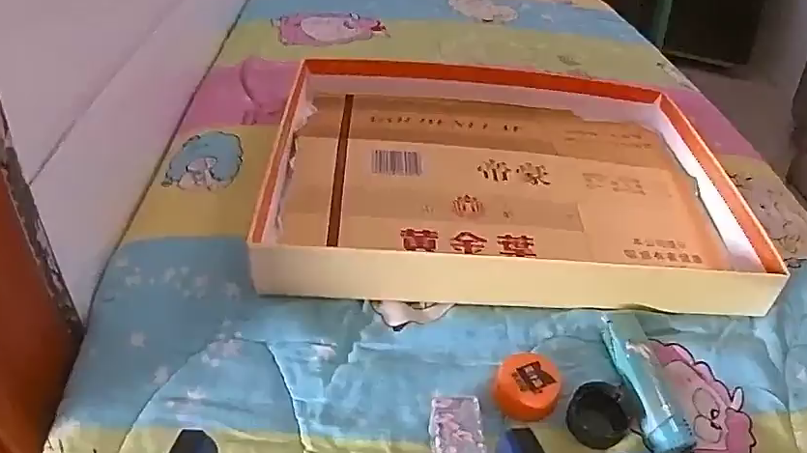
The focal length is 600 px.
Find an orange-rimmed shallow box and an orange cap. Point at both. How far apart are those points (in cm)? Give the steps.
Orange-rimmed shallow box: at (411, 182), depth: about 36.1 cm
Orange cap: at (529, 382), depth: about 25.0 cm
Gap across the image: about 11.4 cm
Depth gap = 36.1 - 25.0 = 11.1 cm
Straight-line distance = sqrt(gap across the image^2 + depth gap^2) = sqrt(11.4^2 + 11.1^2) = 15.9 cm
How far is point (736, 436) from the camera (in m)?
0.237
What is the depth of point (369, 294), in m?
0.293
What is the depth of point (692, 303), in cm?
28.8
